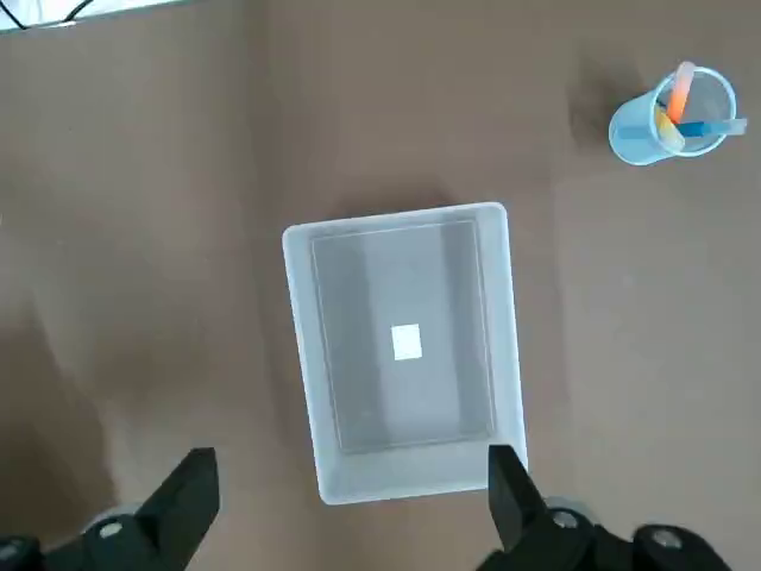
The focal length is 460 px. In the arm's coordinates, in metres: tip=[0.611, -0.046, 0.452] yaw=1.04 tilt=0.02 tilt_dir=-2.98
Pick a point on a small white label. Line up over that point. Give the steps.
Small white label: pixel (406, 343)
Spot straight below the gripper: (381, 295)
Error right in the image ≈ 0.031 m
Error up in the image ≈ -0.063 m
Image right, in the arm's axes = (cos(yaw), sin(yaw)) = (cos(1.04), sin(1.04)) = (0.506, 0.862)
Image up, in the arm's axes = (-sin(yaw), cos(yaw)) = (-0.862, 0.506)
Move = error right × image right + error up × image up = 0.031 × (0.506, 0.862) + (-0.063) × (-0.862, 0.506) = (0.070, -0.005) m
Target = tip + move = (0.611, -0.046) + (0.070, -0.005) = (0.681, -0.051) m
Distance to move = √(0.070² + (-0.005)²) = 0.070 m
Lined up before moving (within 0.02 m)? 0.070 ≥ 0.02, so no
